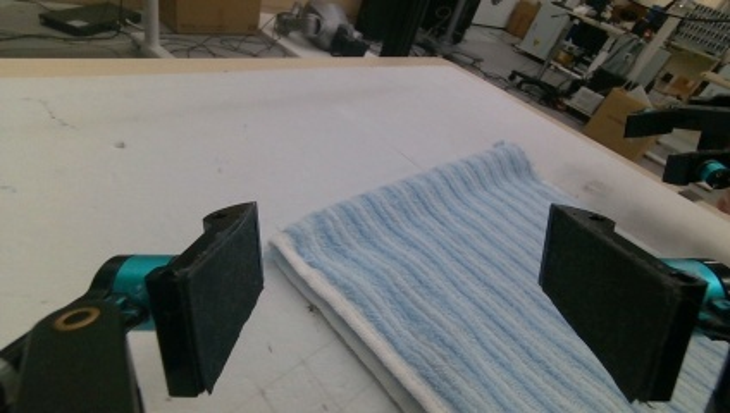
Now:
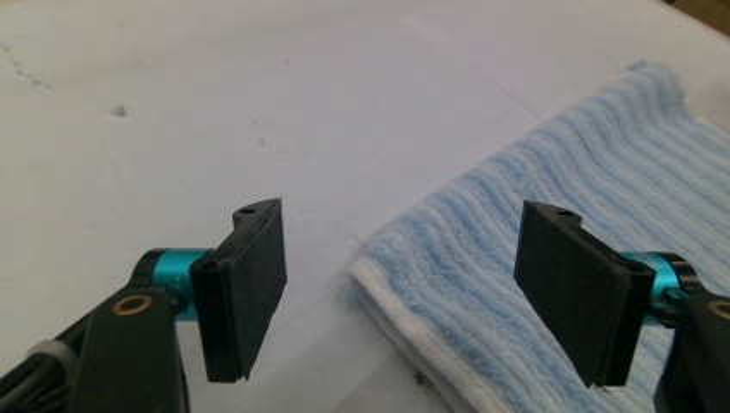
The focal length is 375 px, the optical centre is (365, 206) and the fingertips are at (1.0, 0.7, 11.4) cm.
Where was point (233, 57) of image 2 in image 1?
[206, 120]
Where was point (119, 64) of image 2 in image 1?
[123, 118]
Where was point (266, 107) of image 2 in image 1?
[225, 151]
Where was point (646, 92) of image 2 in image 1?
[500, 159]
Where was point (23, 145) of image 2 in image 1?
[51, 159]
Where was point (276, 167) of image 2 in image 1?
[228, 186]
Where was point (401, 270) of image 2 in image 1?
[304, 241]
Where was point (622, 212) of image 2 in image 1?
[471, 227]
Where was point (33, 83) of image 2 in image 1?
[61, 124]
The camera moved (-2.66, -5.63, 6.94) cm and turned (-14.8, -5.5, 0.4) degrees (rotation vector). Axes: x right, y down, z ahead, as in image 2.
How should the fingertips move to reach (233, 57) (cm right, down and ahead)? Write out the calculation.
In image 1: (206, 120)
Lens distortion: small
Corrected for the turn = (206, 120) rotated by (14.8, 5.5, -0.4) degrees = (233, 16)
Shift in y = 16 - 57 = -41 px
Pixels from centre = 16 - 206 = -190 px
Depth = (focal length * move down - pixels from centre * move ahead) / shift = (375 * (-5.63) - (-190) * 6.94) / (-41) = (-2111.25 - (-1318.6)) / (-41) = -792.65 / (-41) = 19.3 cm
Right of the camera = (x - centre x) * depth / focal length = (233 - 365) * 19.3 / 375 = -6.8 cm
Down from the camera = (y - centre y) * depth / focal length = (57 - 206) * 19.3 / 375 = -7.7 cm
From the fingertips = (right, down, depth) - fingertips = (-6.8, -7.7, 19.3) - (1.0, 0.7, 11.4) = (-7.8, -8.4, 7.9) cm
Between the fingers? no
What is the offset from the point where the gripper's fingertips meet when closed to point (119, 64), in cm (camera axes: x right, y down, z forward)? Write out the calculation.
In image 1: (123, 118)
Lens distortion: small
Corrected for the turn = (123, 118) rotated by (14.8, 5.5, -0.4) degrees = (150, 17)
Shift in y = 17 - 64 = -47 px
Pixels from centre = 17 - 206 = -189 px
Depth = (focal length * move down - pixels from centre * move ahead) / shift = (375 * (-5.63) - (-189) * 6.94) / (-47) = (-2111.25 - (-1311.66)) / (-47) = -799.59 / (-47) = 17.0 cm
Right of the camera: about -11.3 cm
Down from the camera: about -6.5 cm
From the fingertips = (right, down, depth) - fingertips = (-11.3, -6.5, 17.0) - (1.0, 0.7, 11.4) = (-12.3, -7.2, 5.6) cm
Between the fingers? no
